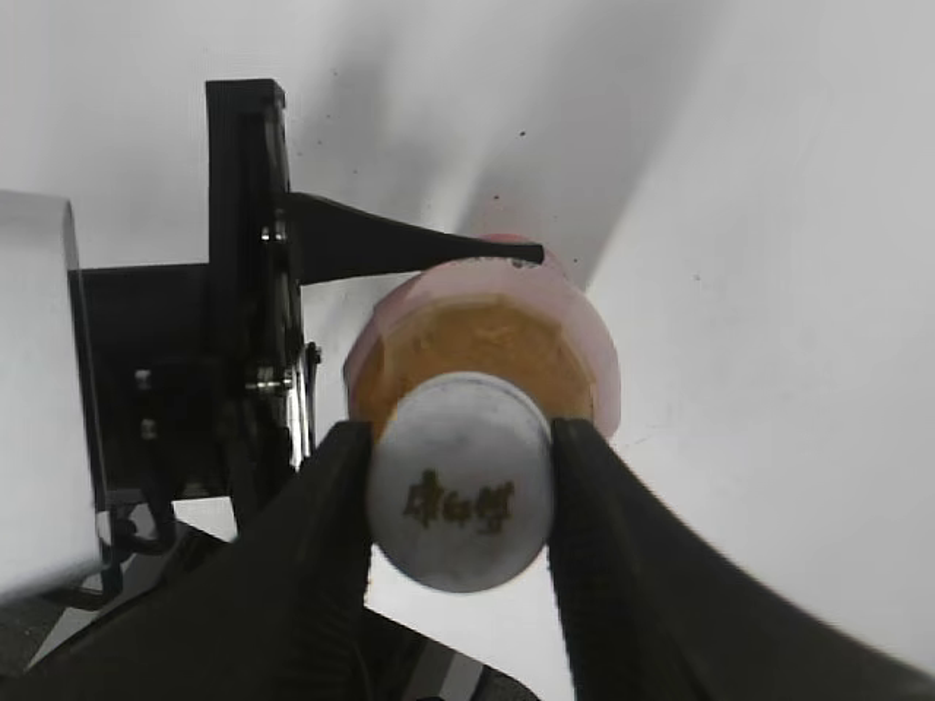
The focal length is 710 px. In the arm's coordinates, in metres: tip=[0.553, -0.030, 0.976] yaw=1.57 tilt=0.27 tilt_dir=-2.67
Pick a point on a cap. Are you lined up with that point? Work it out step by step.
Cap: at (460, 501)
Going straight down, the gripper lands at: (464, 474)
Gap right in the picture ≈ 0.002 m
Gap up in the picture ≈ 0.004 m
Picture right, in the arm's axes = (cos(yaw), sin(yaw)) = (cos(1.57), sin(1.57)) = (0.001, 1.000)
Picture up, in the arm's axes = (-sin(yaw), cos(yaw)) = (-1.000, 0.001)
Move = gap right × picture right + gap up × picture up = 0.002 × (0.001, 1.000) + 0.004 × (-1.000, 0.001) = (-0.004, 0.002) m
New position = tip + move = (0.553, -0.030) + (-0.004, 0.002) = (0.549, -0.028) m
Distance to move = √((-0.004)² + 0.002²) = 0.004 m
Lined up (within 0.02 m)? 0.004 < 0.02, so yes
